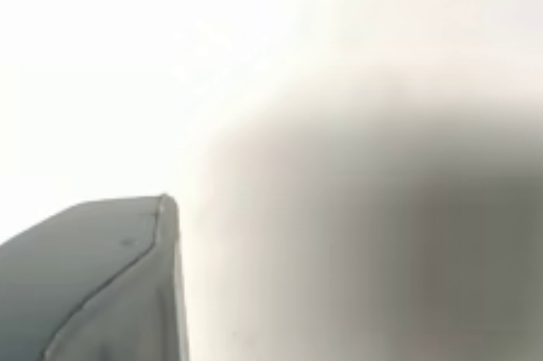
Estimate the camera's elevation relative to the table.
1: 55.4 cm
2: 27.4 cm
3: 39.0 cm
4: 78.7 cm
2
